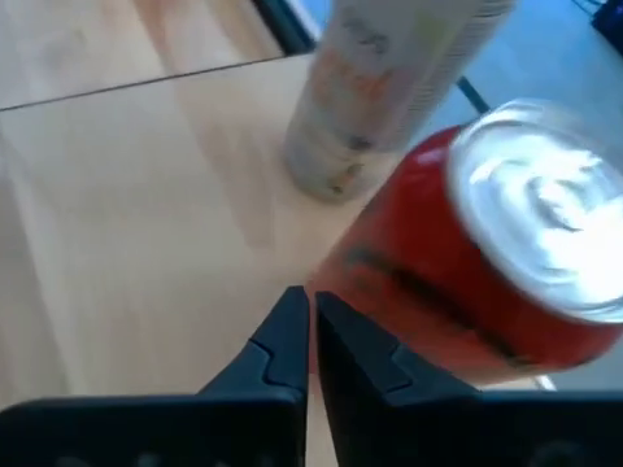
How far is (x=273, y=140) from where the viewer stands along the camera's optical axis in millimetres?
236

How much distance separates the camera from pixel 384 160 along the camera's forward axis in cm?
19.3

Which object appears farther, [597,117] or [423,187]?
[597,117]

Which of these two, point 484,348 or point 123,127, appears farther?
point 123,127

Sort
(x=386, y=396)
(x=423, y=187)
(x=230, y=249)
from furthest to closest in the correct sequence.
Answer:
(x=230, y=249), (x=423, y=187), (x=386, y=396)

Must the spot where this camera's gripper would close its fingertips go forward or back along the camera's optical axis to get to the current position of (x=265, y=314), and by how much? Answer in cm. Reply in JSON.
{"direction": "forward", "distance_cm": 8.3}

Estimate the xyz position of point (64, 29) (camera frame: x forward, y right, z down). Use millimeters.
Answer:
(286, -177, -147)

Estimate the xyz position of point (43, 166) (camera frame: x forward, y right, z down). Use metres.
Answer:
(0.191, -0.128, -0.032)

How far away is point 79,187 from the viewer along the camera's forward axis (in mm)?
192

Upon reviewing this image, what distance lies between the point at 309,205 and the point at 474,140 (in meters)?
0.12

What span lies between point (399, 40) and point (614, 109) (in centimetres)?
231.2

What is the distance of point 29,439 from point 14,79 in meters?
0.30

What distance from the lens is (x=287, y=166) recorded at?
22.7cm

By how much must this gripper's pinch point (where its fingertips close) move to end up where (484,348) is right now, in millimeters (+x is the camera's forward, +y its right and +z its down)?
(7, 44, 12)

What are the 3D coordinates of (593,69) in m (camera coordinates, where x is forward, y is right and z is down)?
(2.074, 1.323, -0.774)

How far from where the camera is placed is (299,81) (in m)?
0.26

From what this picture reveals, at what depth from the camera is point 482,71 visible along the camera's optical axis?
1838mm

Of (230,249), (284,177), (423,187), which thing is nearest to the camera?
(423,187)

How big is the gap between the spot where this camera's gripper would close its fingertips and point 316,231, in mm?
110

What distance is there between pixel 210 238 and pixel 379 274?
101 millimetres

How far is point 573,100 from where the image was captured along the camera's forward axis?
1.91 metres

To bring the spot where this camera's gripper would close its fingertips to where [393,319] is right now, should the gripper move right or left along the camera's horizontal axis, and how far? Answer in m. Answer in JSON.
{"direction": "right", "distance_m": 0.022}

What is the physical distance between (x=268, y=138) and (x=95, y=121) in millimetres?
91

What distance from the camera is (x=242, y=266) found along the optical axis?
0.20 metres

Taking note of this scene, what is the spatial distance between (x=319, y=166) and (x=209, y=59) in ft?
0.56

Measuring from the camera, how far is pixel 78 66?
0.904ft

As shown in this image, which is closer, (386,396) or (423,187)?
(386,396)
